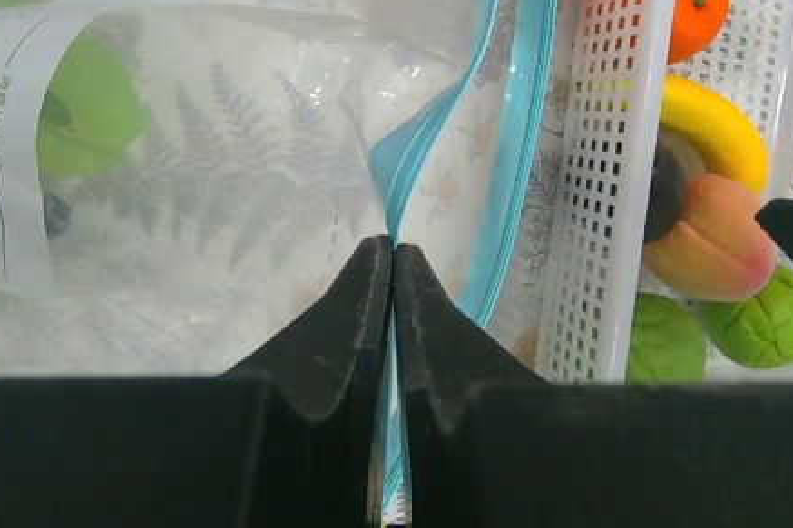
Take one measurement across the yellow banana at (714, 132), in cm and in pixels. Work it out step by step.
Real size ≈ 3.5 cm
Endpoints: (697, 150), (738, 108)
Size in the image = √((738 - 697)² + (150 - 108)²) = 59 px
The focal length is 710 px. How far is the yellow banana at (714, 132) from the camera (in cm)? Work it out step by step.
Distance from the camera = focal length · real size / size in the image = 710 · 3.5 / 59 = 42.1 cm
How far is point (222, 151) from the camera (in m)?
0.342
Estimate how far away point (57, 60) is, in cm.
27.8
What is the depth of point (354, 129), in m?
0.370
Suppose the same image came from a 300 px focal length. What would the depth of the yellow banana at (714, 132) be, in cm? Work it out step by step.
Distance from the camera = focal length · real size / size in the image = 300 · 3.5 / 59 = 17.8 cm
